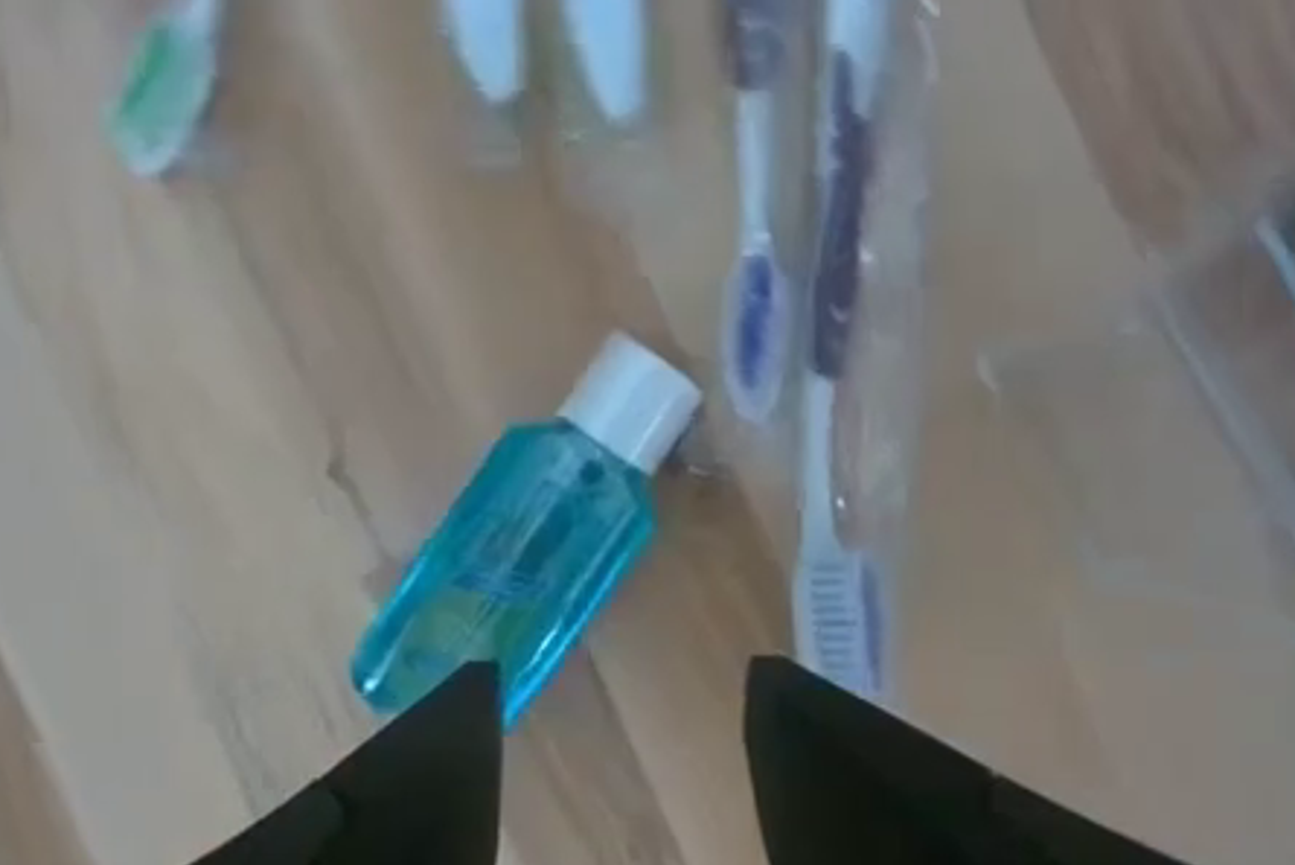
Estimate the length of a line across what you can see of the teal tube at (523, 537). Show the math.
True size ≈ 3.7 cm
Edge pixels: (460, 492), (607, 597)
Apparent size = √((607 − 460)² + (597 − 492)²) = 181 px
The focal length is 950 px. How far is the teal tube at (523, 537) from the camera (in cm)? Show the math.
Distance = focal length × true size ÷ apparent size = 950 × 3.7 ÷ 181 = 19.4 cm
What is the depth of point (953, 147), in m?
0.186
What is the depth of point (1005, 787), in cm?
7.3
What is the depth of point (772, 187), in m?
0.192
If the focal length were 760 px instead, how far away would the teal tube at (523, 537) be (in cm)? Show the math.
Distance = focal length × true size ÷ apparent size = 760 × 3.7 ÷ 181 = 15.5 cm
